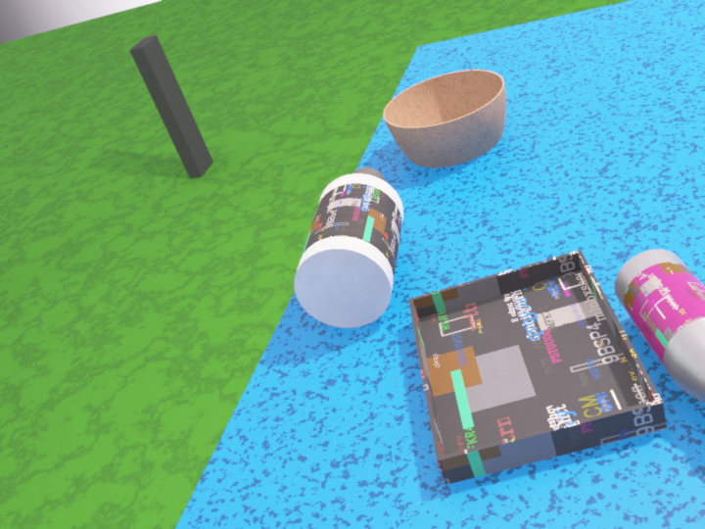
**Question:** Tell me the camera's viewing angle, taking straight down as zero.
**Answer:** 59°.

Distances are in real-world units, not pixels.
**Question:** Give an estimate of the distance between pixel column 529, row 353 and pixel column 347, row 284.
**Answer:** 133 mm.

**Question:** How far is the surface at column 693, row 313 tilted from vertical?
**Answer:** 88°.

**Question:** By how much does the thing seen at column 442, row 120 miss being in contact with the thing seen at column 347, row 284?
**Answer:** 64 mm.

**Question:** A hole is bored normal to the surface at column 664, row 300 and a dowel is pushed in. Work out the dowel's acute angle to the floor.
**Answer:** 67°.

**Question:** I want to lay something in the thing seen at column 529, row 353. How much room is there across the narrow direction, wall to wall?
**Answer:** 113 mm.

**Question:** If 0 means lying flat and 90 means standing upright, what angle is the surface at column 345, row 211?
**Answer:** 10°.

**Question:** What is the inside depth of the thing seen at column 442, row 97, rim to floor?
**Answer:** 44 mm.

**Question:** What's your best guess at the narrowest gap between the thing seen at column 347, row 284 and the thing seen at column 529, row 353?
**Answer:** 12 mm.

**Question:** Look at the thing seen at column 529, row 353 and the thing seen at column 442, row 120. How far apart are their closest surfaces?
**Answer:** 199 mm.

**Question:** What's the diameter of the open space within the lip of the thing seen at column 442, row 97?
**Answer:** 109 mm.

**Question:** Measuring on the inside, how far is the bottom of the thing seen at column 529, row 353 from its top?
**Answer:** 16 mm.

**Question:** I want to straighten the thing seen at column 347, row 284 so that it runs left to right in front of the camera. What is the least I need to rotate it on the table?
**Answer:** 82°.

